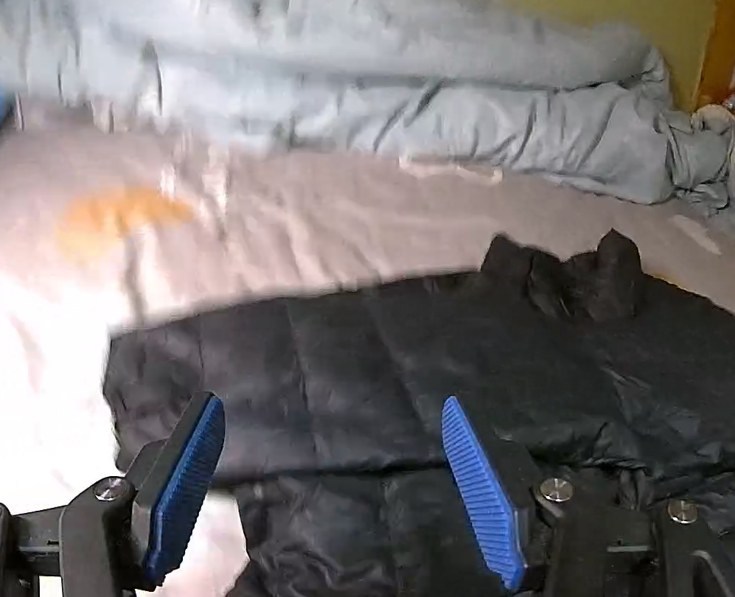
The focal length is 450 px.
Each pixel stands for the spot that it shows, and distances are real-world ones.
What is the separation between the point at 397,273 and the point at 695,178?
0.796 meters

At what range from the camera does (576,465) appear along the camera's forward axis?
0.631 feet

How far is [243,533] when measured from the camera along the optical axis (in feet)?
0.611

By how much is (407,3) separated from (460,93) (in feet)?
0.503

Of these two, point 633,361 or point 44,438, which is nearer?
point 44,438

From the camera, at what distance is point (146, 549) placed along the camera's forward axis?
61 millimetres

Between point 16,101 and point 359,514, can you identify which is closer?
point 359,514

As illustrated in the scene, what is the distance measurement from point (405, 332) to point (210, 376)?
103mm

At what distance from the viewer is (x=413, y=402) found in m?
0.200

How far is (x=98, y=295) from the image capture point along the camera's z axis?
28.4cm

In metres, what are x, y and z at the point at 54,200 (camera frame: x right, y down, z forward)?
(-0.317, -0.099, 0.374)

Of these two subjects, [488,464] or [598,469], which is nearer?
[488,464]

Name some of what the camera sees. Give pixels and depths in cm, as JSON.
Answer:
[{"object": "jacket", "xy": [483, 361], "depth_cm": 22.8}]

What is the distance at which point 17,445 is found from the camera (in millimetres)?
178

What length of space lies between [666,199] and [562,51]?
370 millimetres

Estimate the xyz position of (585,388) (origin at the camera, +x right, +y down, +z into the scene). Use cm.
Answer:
(11.7, 4.8, 21.9)

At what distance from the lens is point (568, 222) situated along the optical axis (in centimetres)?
53.9

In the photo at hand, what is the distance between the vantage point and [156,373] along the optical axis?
20.2 centimetres
